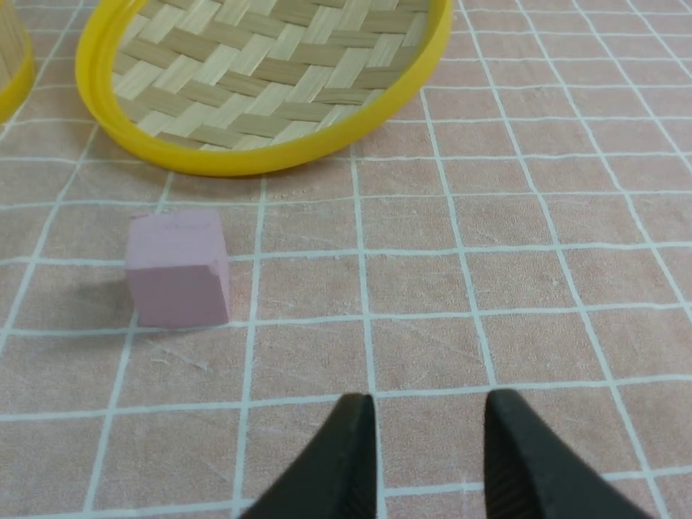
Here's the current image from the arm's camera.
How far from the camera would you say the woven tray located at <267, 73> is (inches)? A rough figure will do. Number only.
16
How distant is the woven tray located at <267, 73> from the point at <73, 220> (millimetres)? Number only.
142
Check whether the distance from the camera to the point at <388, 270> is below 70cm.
Yes.
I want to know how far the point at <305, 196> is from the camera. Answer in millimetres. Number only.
337
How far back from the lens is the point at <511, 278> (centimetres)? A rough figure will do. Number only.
29
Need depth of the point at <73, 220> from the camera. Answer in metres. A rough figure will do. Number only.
0.33
